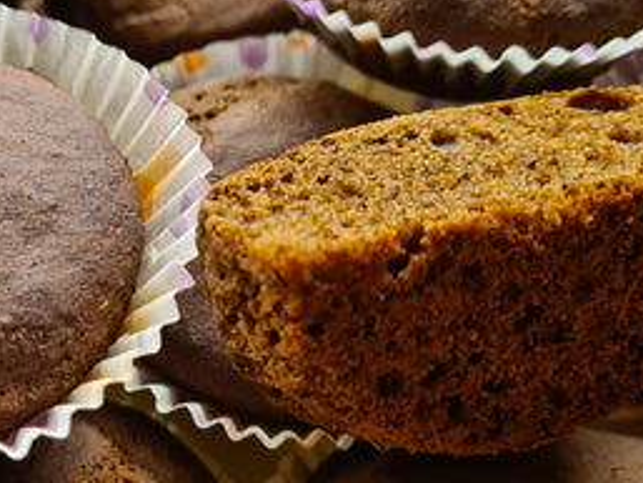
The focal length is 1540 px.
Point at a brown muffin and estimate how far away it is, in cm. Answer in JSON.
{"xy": [479, 264], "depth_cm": 16.2}
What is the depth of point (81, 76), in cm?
21.0
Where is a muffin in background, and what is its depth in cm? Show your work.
Position in the image: (231, 148)
Endpoints: (201, 394), (273, 76)
Size in pixels = √((273 − 201)² + (394 − 76)²) = 326 px
True size ≈ 4.4 cm
Depth = focal length × true size ÷ size in pixels = 1540 × 4.4 ÷ 326 = 20.8 cm
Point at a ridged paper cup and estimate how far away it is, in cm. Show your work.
Position in the image: (256, 63)
Endpoints: (231, 479), (281, 33)
Size in pixels = √((281 − 231)² + (479 − 33)²) = 449 px
True size ≈ 6.7 cm
Depth = focal length × true size ÷ size in pixels = 1540 × 6.7 ÷ 449 = 23.0 cm
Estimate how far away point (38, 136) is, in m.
0.189
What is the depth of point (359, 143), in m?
0.173
